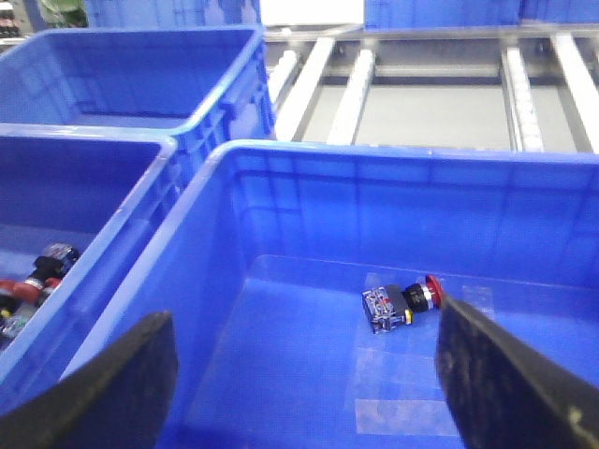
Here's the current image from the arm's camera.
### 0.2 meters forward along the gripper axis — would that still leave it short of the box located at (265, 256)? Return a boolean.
true

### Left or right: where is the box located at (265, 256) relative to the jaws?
left

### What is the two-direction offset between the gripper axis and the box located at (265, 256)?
0.045 meters to the left / 0.176 meters down

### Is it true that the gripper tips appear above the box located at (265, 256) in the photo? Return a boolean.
false

